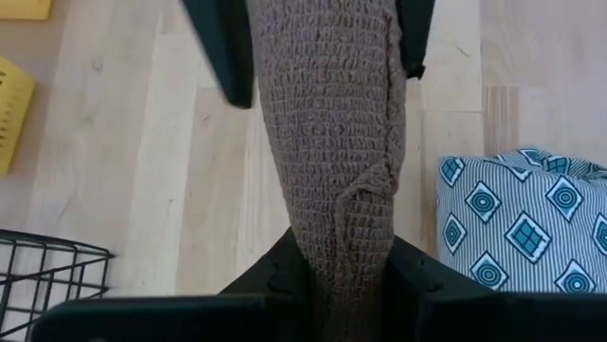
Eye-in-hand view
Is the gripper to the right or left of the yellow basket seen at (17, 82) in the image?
right
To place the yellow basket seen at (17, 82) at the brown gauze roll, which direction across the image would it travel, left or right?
right
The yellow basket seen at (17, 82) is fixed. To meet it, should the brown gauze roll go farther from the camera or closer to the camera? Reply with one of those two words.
farther
